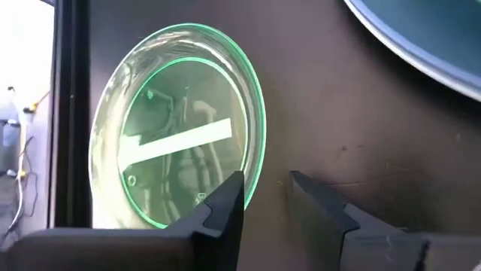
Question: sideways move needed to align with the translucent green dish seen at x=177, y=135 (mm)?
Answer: 49 millimetres left

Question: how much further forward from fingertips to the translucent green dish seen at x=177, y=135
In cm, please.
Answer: Around 4.1 centimetres

